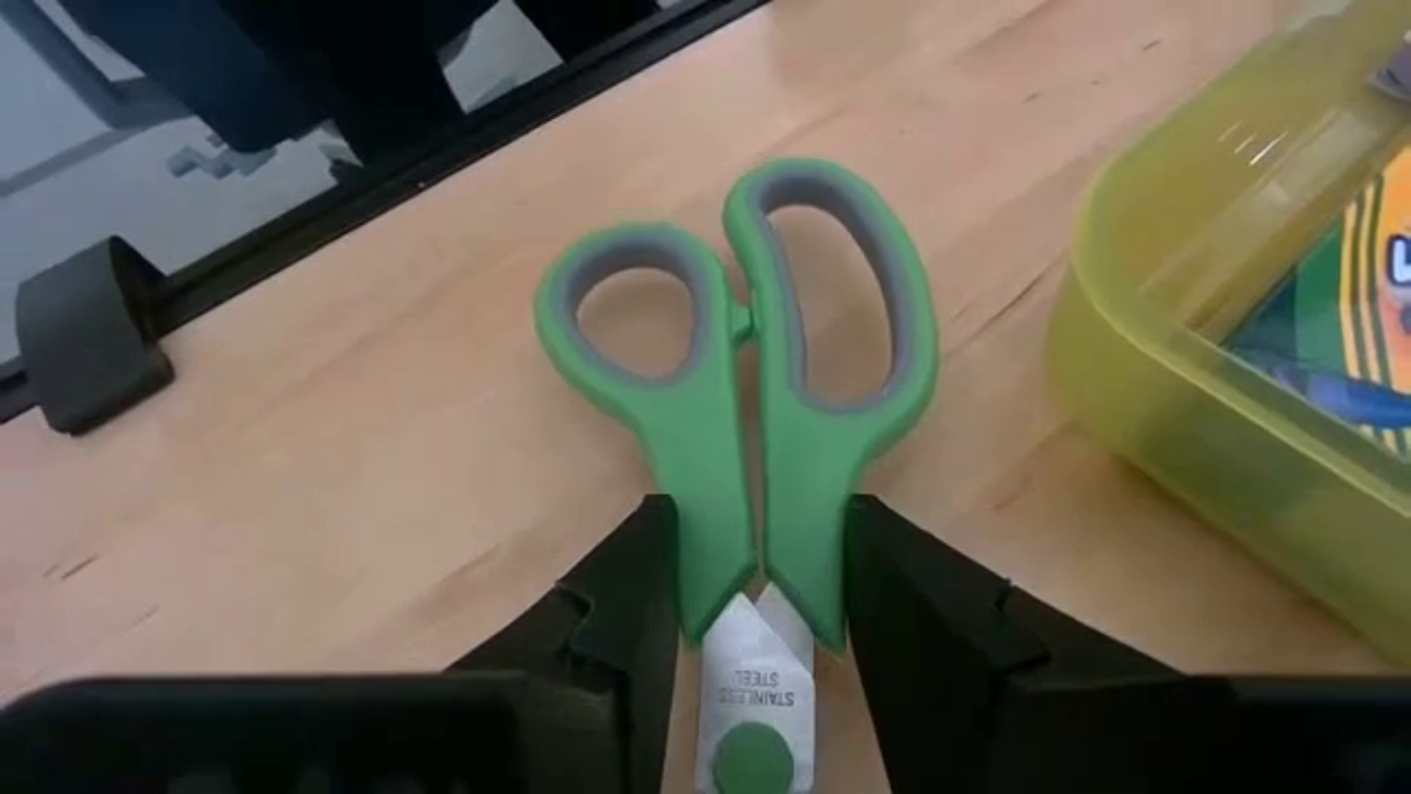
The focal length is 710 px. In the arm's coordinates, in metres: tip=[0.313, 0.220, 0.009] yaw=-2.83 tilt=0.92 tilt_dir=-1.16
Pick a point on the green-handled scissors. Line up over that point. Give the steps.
Green-handled scissors: pixel (799, 468)
Where the gripper would land: (769, 535)
Offset right in the image ≈ 0.006 m
Offset up in the image ≈ 0.012 m
Image right, in the arm's axes = (cos(yaw), sin(yaw)) = (cos(-2.83), sin(-2.83)) = (-0.952, -0.307)
Image up, in the arm's axes = (-sin(yaw), cos(yaw)) = (0.307, -0.952)
Move = offset right · image right + offset up · image up = 0.006 · (-0.952, -0.307) + 0.012 · (0.307, -0.952) = (-0.002, -0.013) m
Target = tip + move = (0.313, 0.220) + (-0.002, -0.013) = (0.311, 0.207) m
Distance to move = √((-0.002)² + (-0.013)²) = 0.013 m
Lined up to begin with (within 0.02 m)? 0.013 < 0.02, so yes
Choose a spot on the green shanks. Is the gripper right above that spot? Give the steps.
Green shanks: pixel (711, 541)
Where the gripper would land: (769, 535)
Offset right in the image ≈ -0.009 m
Offset up in the image ≈ 0.000 m
Image right, in the arm's axes = (cos(yaw), sin(yaw)) = (cos(-2.83), sin(-2.83)) = (-0.952, -0.307)
Image up, in the arm's axes = (-sin(yaw), cos(yaw)) = (0.307, -0.952)
Move = offset right · image right + offset up · image up = -0.009 · (-0.952, -0.307) + 0.000 · (0.307, -0.952) = (0.009, 0.003) m
Target = tip + move = (0.313, 0.220) + (0.009, 0.003) = (0.322, 0.223) m
Distance to move = √(0.009² + 0.003²) = 0.009 m
Lined up (within 0.02 m)? 0.009 < 0.02, so yes
